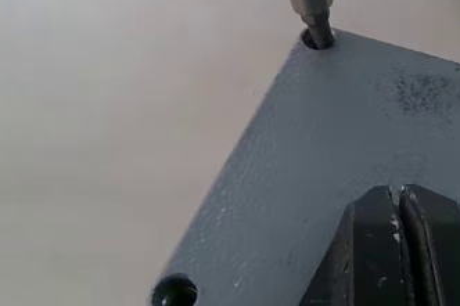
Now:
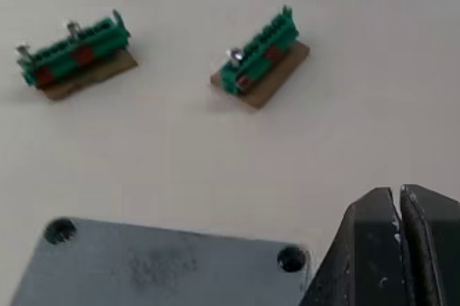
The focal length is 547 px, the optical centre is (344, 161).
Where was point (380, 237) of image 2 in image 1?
on the gripper
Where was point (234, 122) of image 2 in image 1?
[455, 5]
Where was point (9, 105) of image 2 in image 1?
out of view
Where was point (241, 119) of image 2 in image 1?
out of view
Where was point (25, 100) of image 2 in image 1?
out of view
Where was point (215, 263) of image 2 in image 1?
out of view
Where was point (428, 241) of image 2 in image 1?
on the gripper
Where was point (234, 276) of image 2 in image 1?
out of view
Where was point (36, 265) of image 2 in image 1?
[293, 65]
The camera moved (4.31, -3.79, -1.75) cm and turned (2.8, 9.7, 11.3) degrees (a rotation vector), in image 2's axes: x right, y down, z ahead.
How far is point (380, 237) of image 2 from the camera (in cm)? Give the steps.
Match in image 1: it moves with the camera, so can't triangulate
Depth by eye: about 7.3 cm
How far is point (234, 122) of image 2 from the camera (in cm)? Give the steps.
Match in image 1: (455, 5)
Lens distortion: small
With the camera's turn undone = (455, 5) rotated by (-2.8, -9.7, -11.3) degrees = (332, 26)
Parallax in x = 332 - 234 = 98 px
Pixels from centre = 332 - 344 = -12 px
Depth = (focal length * move right - pixels from centre * move ahead) / parallax = (547 * 4.31 - (-12) * (-1.75)) / 98 = (2357.57 - 21) / 98 = 2336.57 / 98 = 23.8 cm
